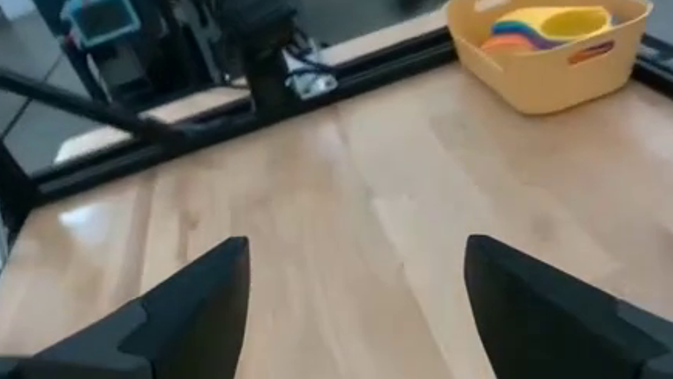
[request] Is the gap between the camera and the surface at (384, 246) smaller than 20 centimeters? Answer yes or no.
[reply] No.
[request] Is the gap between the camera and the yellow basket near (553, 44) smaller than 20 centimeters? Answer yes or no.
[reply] No.
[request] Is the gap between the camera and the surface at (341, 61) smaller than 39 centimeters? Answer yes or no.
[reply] No.
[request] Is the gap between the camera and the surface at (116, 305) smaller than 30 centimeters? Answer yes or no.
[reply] No.
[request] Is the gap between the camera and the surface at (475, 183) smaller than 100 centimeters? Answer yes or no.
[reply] Yes.
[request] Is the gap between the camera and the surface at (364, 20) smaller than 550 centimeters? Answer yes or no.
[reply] Yes.
